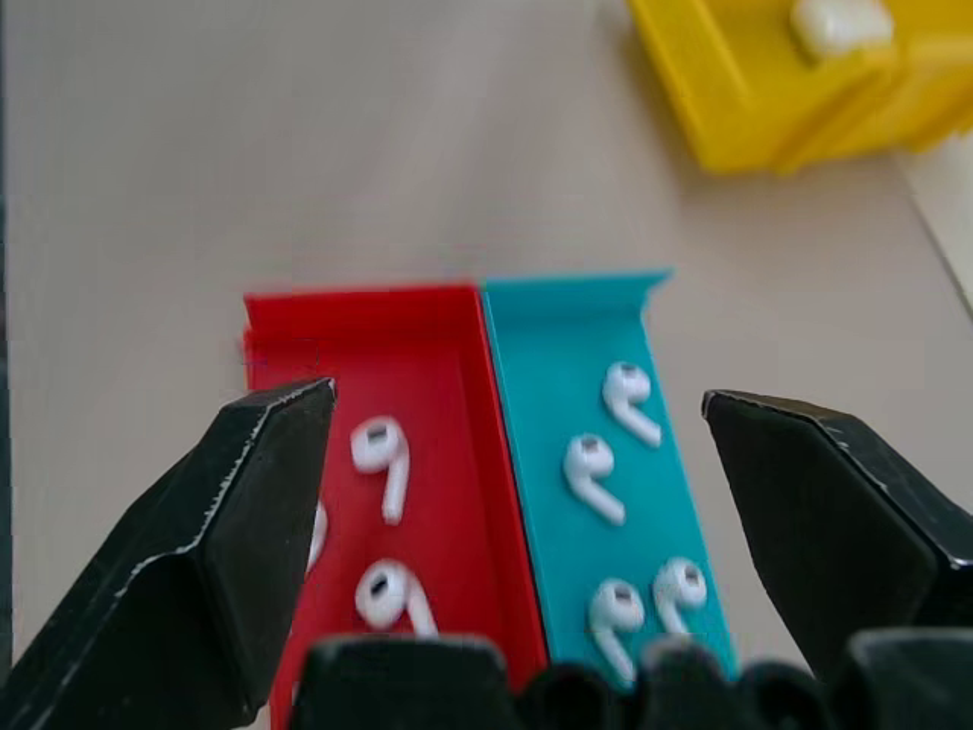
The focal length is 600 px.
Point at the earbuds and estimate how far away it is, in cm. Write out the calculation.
Position in the image: (605, 457)
Edges: (582, 435), (599, 514)
Span in the image = √((599 - 582)² + (514 - 435)²) = 81 px
Actual span ≈ 2.7 cm
Distance from the camera = focal length × actual span / span in the image = 600 × 2.7 / 81 = 20.0 cm
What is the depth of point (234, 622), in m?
0.061
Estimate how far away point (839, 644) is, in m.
0.068
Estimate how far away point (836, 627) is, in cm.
6.9
